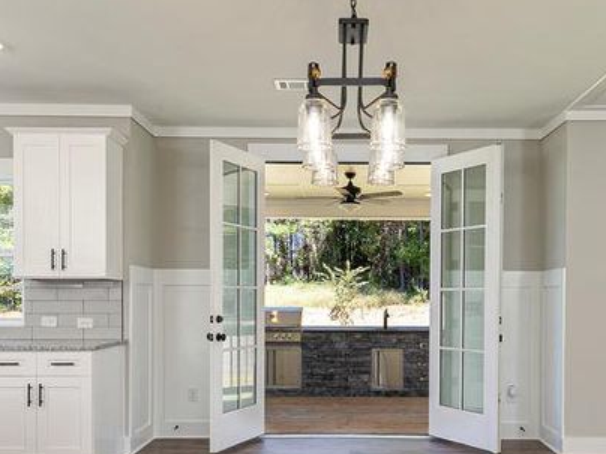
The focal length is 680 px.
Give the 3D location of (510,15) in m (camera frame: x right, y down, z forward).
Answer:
(1.02, -1.02, 3.38)

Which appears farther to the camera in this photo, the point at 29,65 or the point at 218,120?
the point at 218,120

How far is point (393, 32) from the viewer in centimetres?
358

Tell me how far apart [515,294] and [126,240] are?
3087 mm

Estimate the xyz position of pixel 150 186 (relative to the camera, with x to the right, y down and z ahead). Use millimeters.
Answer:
(-1210, -305, 5586)

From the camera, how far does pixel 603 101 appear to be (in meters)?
4.71

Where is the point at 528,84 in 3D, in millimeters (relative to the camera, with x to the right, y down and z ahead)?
(1472, -913, 4432)

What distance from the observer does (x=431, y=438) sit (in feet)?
17.4

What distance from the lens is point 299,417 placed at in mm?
6422

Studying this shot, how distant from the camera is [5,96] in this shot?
195 inches

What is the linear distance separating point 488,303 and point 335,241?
4.91m

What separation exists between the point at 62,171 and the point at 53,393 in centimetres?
151

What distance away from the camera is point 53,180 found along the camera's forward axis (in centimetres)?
482

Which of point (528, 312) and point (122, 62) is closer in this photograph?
point (122, 62)

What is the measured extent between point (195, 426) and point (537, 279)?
3.07 metres

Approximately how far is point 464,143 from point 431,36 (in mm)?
2083

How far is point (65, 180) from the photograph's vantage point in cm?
481

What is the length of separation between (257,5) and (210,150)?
1919mm

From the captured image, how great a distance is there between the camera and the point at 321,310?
9498 mm

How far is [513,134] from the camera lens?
5.57 meters

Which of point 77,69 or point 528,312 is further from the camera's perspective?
point 528,312
